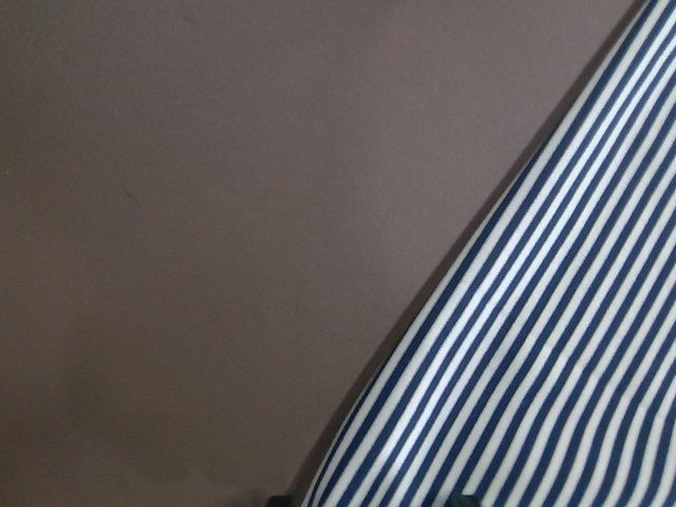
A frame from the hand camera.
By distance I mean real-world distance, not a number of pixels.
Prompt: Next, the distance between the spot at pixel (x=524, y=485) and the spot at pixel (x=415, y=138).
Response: 121 millimetres

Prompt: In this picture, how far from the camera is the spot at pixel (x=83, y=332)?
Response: 165 millimetres

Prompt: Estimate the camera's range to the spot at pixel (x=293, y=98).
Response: 176 millimetres

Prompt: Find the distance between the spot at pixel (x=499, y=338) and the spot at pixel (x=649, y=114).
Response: 97 millimetres

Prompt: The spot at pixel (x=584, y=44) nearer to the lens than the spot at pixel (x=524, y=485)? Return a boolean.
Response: False

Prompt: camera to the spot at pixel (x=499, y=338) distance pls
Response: 164 millimetres

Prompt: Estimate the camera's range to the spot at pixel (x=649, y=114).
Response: 174 millimetres

